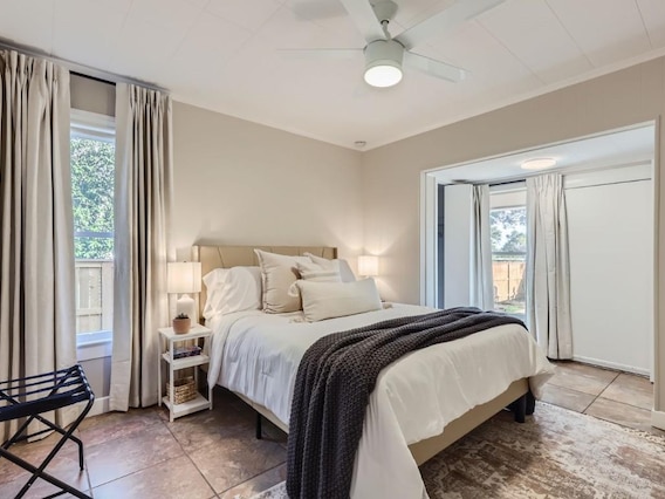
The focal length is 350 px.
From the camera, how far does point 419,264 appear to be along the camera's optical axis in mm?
3998

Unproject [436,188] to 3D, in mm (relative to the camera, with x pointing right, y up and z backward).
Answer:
(1253, 742, -4265)

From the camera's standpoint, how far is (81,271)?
9.14 ft

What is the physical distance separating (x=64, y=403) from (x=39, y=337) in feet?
3.37

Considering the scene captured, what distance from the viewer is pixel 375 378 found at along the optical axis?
1534 mm

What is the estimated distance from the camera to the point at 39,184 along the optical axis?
2.35 m

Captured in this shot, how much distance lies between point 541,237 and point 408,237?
1587 mm

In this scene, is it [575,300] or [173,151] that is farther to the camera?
[575,300]

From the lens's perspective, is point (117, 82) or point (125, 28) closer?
point (125, 28)

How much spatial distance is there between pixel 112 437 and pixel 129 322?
0.77m

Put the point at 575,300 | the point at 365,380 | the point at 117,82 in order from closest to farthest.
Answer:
the point at 365,380 → the point at 117,82 → the point at 575,300

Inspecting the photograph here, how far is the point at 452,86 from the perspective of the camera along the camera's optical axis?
2.88m

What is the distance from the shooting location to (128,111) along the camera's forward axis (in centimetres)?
273

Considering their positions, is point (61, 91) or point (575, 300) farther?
point (575, 300)

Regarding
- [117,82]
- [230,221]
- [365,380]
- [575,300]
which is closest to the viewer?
[365,380]

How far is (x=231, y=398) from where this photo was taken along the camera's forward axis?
2.93 m

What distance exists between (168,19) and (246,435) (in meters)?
2.64

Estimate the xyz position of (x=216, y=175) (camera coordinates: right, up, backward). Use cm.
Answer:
(-109, 70, -331)

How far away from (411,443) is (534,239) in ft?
11.5

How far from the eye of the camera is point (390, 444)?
56.0 inches

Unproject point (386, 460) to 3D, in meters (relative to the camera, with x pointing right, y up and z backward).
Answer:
(0.22, -0.85, -1.42)

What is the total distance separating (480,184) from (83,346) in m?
4.76

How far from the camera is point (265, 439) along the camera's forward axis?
7.52ft
